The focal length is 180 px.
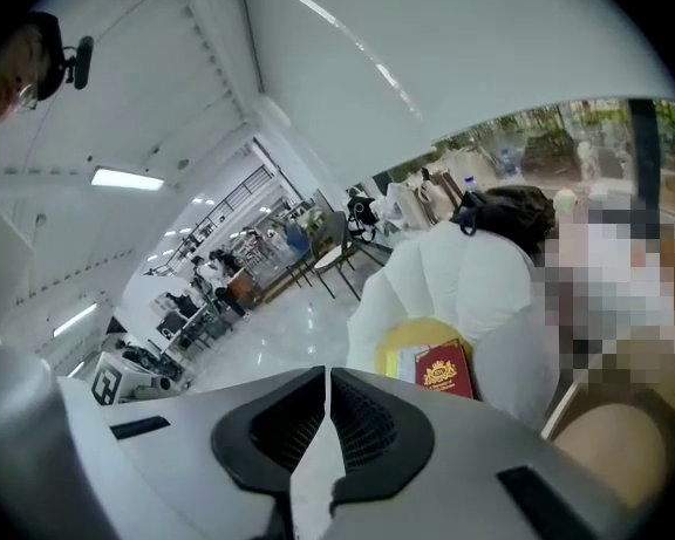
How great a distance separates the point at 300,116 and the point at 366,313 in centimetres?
212.9

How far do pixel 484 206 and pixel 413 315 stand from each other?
0.544 meters

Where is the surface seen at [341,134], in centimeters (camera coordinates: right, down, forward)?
(4.6, -115.2, 130.1)

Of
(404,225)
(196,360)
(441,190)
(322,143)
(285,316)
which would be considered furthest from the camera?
(196,360)

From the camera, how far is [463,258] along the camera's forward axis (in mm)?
472

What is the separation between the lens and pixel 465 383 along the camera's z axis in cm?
35.2

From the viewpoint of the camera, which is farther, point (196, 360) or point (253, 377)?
point (196, 360)

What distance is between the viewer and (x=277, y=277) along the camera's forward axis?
3191 millimetres

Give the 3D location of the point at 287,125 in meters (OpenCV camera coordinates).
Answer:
(-0.641, -1.945, 1.962)

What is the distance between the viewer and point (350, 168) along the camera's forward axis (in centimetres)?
163.7

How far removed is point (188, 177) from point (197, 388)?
366.6 centimetres

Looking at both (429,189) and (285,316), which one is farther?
(285,316)

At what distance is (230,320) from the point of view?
10.506 feet

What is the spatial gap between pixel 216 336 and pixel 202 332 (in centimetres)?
33.4

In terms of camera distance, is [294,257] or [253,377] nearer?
[253,377]

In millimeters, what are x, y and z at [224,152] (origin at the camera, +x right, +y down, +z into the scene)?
(-2061, -2213, 2601)

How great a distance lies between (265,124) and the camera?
2.143m

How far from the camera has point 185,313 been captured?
3245 mm

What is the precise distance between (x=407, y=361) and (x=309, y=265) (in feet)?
7.852

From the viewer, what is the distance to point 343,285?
1849mm

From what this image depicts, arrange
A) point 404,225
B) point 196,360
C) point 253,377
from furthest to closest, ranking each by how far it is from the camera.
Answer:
point 196,360 > point 253,377 > point 404,225

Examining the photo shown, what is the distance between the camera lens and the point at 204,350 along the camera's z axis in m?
3.055

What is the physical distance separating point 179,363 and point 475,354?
196.41 inches
